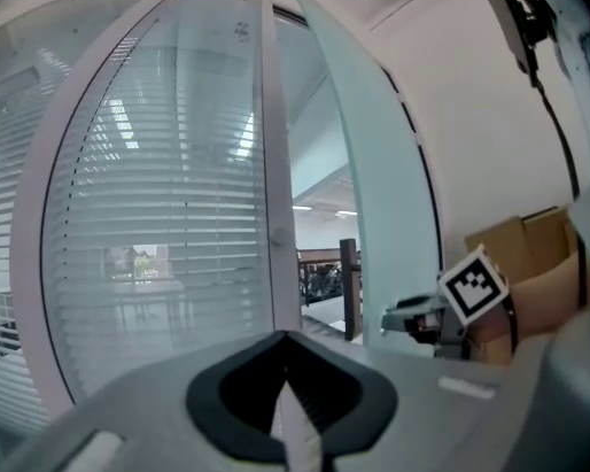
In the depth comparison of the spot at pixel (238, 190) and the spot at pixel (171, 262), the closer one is the spot at pixel (171, 262).
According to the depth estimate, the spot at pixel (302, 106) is 2.34 meters from the camera.
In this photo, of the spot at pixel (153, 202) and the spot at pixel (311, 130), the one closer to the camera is the spot at pixel (153, 202).
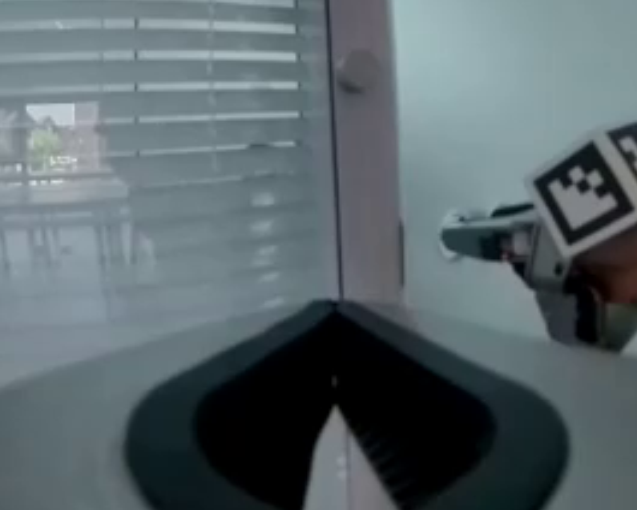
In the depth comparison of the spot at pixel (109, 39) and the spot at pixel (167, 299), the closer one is the spot at pixel (109, 39).
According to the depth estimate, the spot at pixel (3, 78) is 0.16 meters from the camera.
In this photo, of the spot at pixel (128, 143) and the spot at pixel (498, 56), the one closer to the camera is the spot at pixel (128, 143).
